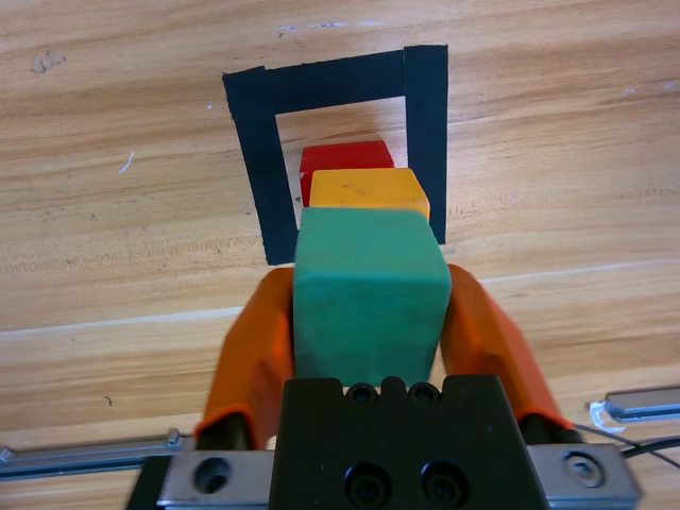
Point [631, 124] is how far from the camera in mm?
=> 205 mm
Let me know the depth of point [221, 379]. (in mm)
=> 95 mm
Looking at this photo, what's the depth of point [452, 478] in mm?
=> 66 mm
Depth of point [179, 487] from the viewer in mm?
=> 72 mm
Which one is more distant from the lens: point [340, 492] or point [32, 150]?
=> Point [32, 150]
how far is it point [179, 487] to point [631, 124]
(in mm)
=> 242 mm
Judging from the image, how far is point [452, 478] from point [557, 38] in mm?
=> 195 mm
